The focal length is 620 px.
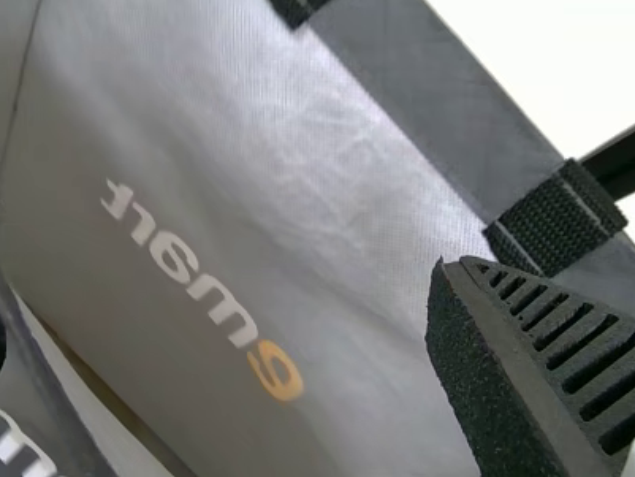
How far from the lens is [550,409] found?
0.258 ft

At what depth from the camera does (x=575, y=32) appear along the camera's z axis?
18.37 inches

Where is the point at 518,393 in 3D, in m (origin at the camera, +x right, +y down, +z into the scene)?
(0.025, 0.020, 0.082)

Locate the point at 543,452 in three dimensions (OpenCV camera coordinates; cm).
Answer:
(2.6, 2.5, 7.4)

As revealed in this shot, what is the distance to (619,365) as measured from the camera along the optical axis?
3.31 inches

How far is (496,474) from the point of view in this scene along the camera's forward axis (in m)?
0.089

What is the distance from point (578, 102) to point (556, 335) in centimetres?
44.2

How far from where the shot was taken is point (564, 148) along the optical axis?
1.678 ft

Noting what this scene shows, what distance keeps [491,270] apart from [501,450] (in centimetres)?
3.3

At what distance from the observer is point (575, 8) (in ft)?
1.508

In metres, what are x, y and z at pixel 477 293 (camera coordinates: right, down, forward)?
(0.026, 0.009, 0.104)

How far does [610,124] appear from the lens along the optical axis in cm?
48.1

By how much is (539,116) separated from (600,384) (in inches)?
18.44

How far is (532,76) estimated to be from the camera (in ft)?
1.644

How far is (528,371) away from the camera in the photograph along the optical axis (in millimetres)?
85
